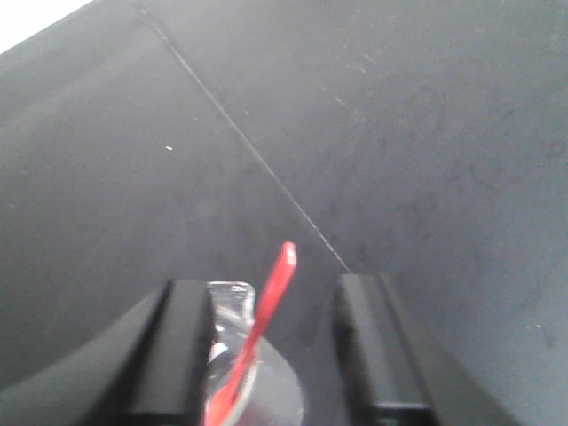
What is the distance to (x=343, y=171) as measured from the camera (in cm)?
26.4

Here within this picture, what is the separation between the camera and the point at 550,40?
0.271 meters

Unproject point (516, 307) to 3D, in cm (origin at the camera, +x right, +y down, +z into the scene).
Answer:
(10.3, 4.9, 18.8)

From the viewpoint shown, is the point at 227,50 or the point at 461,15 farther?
the point at 227,50

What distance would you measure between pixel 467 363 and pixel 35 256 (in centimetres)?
28.0

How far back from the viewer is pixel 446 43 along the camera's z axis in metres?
0.300

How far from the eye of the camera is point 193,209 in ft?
0.939

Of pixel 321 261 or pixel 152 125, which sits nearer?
pixel 321 261

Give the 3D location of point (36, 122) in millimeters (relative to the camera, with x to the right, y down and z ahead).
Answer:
(-230, -66, 428)

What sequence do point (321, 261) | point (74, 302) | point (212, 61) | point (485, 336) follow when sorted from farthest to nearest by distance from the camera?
point (212, 61)
point (74, 302)
point (321, 261)
point (485, 336)

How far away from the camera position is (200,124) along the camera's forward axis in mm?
339

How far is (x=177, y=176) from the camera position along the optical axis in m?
0.311

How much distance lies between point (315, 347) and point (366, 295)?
114 millimetres

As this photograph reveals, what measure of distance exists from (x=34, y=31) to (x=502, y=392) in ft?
1.998

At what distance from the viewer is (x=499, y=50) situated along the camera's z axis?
0.281 meters

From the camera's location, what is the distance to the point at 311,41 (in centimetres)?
35.6

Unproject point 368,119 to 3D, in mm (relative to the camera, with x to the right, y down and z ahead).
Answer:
(61, -47, 283)

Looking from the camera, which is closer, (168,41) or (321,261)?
(321,261)

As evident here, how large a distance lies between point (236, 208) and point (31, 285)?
0.148 meters

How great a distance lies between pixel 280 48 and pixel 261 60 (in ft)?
0.062

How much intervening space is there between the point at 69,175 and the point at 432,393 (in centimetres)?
34.6

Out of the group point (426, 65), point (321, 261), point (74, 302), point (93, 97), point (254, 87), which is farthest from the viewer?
point (93, 97)

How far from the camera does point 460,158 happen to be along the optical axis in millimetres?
242
